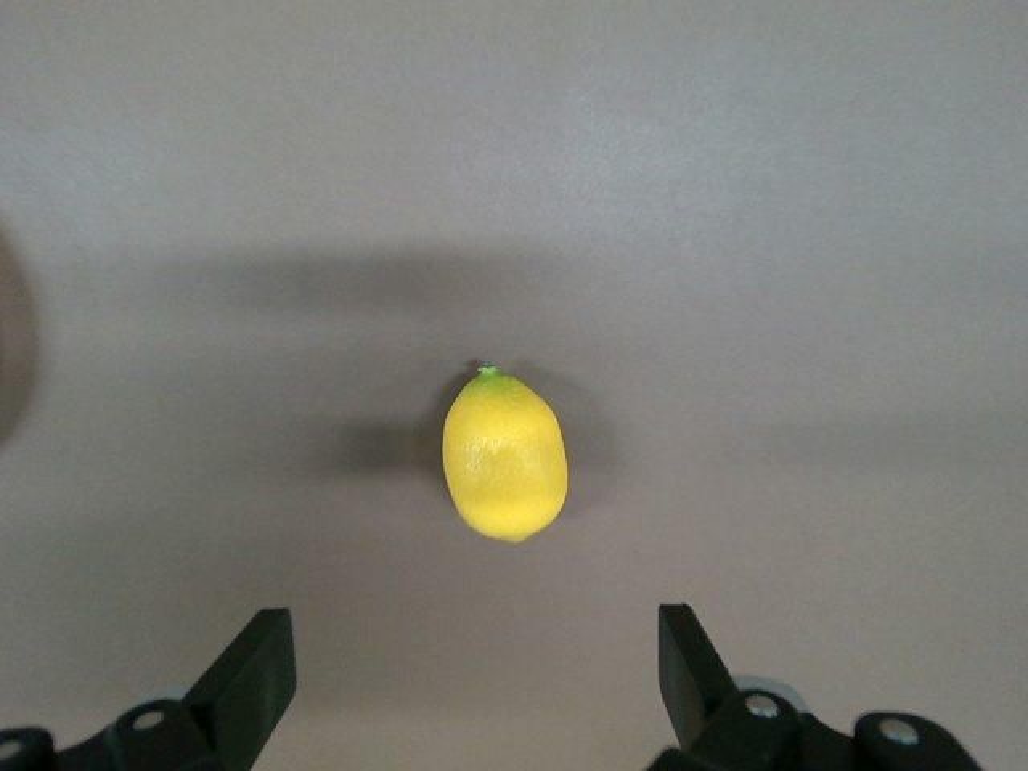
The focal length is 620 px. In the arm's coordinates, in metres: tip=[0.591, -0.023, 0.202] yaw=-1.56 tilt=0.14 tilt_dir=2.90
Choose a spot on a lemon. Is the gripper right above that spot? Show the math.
Lemon: pixel (505, 461)
Where the gripper would land: (503, 435)
Gap right in the image ≈ 0.001 m
Gap up in the image ≈ -0.012 m
Image right, in the arm's axes = (cos(yaw), sin(yaw)) = (cos(-1.56), sin(-1.56)) = (0.011, -1.000)
Image up, in the arm's axes = (-sin(yaw), cos(yaw)) = (1.000, 0.011)
Move = gap right * image right + gap up * image up = 0.001 * (0.011, -1.000) + (-0.012) * (1.000, 0.011) = (-0.012, -0.001) m
Goal = tip + move = (0.591, -0.023) + (-0.012, -0.001) = (0.579, -0.024) m
Length of the move = sqrt((-0.012)^2 + (-0.001)^2) = 0.012 m
Lined up (within 0.02 m)? 0.012 < 0.02, so yes
